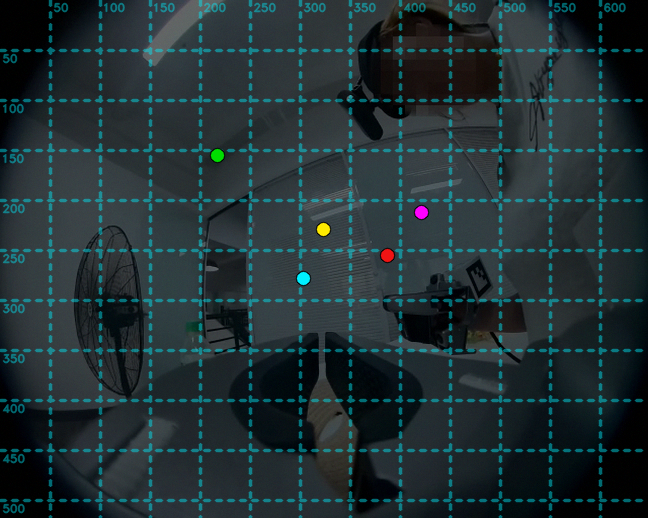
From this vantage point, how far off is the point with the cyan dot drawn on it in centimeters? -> 120.0
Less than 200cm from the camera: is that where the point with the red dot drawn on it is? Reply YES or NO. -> YES
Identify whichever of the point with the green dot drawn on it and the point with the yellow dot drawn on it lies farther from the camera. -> point with the green dot drawn on it
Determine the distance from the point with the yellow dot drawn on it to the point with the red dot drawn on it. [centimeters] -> 54.1
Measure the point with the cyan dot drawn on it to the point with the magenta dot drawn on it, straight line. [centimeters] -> 103.6
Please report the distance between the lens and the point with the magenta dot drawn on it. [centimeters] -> 98.9
